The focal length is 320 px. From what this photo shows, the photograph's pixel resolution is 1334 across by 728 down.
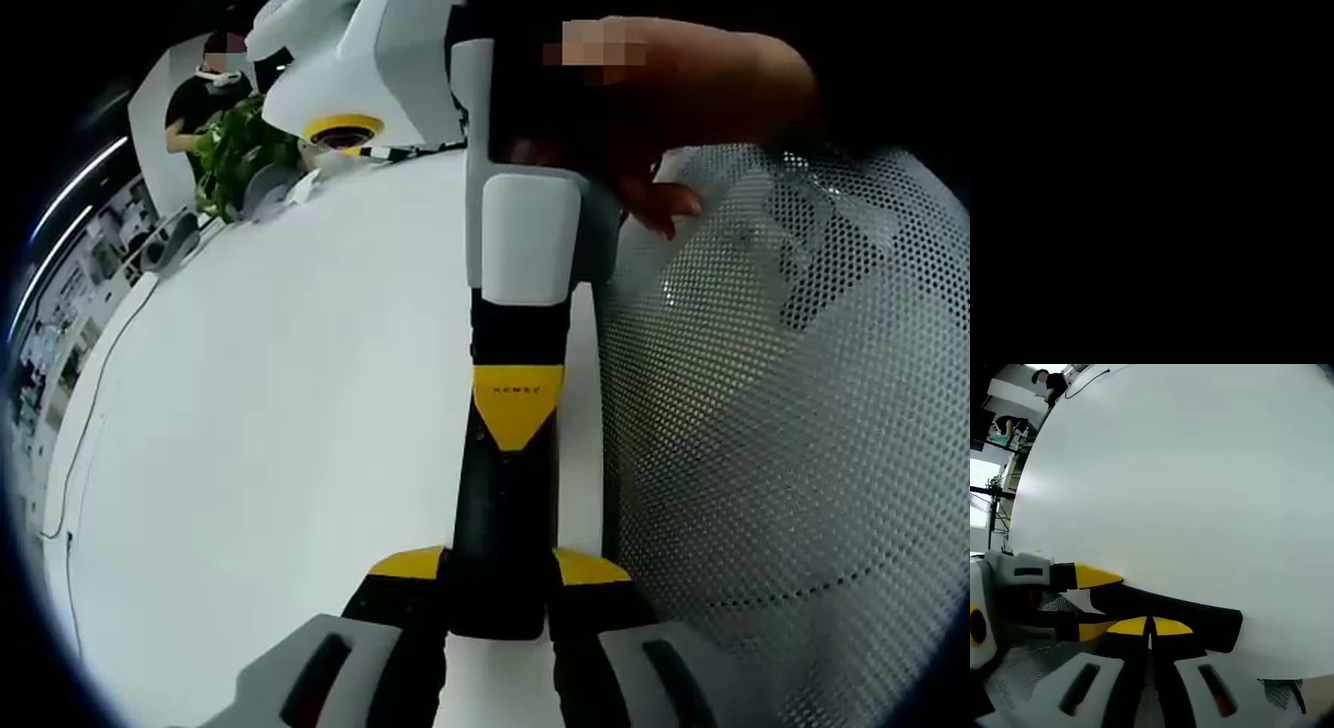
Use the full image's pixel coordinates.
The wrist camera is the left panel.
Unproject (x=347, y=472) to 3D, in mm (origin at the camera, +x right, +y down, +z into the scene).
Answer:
(-75, 44, 141)

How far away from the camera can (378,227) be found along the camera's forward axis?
10.92 inches

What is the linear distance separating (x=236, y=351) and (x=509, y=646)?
27.2 cm

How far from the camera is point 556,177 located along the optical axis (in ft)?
0.200

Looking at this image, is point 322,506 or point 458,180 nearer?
point 322,506

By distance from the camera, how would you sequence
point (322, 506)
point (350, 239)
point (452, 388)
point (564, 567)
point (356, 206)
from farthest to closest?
point (356, 206)
point (350, 239)
point (452, 388)
point (322, 506)
point (564, 567)

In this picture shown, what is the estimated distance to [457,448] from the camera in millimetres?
148

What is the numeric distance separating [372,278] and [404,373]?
104 mm

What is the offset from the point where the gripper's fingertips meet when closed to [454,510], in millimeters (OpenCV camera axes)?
(-17, 5, 7)

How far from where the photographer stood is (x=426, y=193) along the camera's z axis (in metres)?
0.321

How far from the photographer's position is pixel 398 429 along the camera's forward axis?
0.505 ft

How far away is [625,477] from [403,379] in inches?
4.95

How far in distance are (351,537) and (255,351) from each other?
16.6 cm

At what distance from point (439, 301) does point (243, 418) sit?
0.156 metres

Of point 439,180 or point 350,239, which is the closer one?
point 350,239

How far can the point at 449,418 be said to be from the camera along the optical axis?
0.156m

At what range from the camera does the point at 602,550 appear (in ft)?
0.394

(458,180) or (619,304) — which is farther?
(458,180)

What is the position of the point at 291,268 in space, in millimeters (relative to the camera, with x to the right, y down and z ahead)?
(-204, -114, 250)

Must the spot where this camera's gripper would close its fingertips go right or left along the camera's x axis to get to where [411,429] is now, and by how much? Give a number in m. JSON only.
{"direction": "left", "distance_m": 0.041}

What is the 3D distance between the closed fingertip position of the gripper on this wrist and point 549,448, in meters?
0.036

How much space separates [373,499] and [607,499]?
0.109m

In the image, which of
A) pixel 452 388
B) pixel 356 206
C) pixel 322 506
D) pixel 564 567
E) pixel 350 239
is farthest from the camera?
pixel 356 206

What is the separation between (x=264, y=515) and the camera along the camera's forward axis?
126 mm

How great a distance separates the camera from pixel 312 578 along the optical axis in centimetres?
11.0

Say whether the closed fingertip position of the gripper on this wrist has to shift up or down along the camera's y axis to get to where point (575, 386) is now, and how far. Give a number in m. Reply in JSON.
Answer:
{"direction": "up", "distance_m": 0.049}

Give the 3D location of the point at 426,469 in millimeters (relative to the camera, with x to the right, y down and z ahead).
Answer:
(-34, 40, 142)
